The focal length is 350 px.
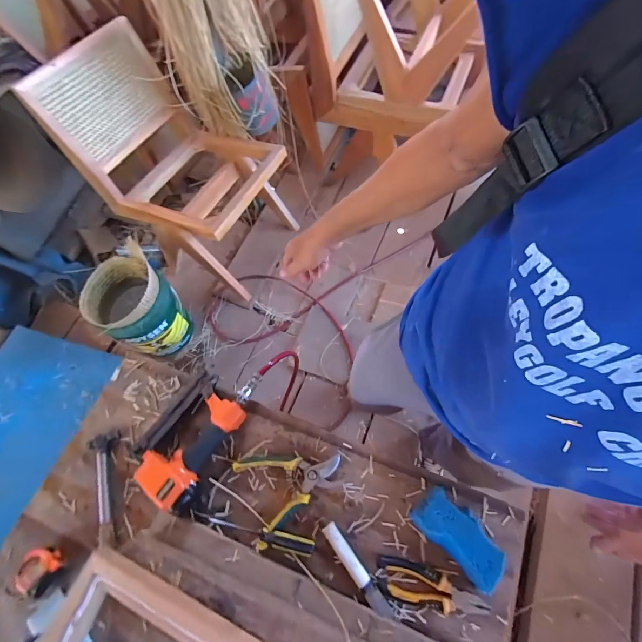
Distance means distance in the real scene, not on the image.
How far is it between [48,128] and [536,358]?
146.5 centimetres

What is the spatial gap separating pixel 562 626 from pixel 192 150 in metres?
2.043

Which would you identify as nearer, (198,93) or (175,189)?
(198,93)

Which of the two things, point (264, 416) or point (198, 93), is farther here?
point (198, 93)

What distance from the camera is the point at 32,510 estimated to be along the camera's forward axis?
0.619m

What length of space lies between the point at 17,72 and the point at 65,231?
2.390 ft

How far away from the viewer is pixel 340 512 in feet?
1.946

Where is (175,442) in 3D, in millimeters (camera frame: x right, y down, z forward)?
(-270, 227, 653)

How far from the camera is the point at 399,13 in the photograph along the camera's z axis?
5.857 feet

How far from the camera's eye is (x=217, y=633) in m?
0.456

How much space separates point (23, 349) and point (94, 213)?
2.726ft

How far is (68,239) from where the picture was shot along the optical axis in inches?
71.49

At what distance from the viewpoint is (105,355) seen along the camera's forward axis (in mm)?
1624

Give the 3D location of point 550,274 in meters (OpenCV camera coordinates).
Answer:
(0.135, -0.027, 0.206)

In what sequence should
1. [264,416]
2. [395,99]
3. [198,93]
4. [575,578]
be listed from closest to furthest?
[264,416] → [575,578] → [198,93] → [395,99]

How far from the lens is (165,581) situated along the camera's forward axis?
1.626 ft

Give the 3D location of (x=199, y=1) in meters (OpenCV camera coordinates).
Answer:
(-0.337, -0.883, 0.969)

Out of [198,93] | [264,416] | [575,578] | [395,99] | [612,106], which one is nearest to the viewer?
[612,106]

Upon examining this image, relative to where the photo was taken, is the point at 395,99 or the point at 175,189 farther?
the point at 175,189

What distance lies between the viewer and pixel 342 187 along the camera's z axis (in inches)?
77.48

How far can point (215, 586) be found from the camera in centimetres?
49.9

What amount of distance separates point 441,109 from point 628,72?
150.7cm

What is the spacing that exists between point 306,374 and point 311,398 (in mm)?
101
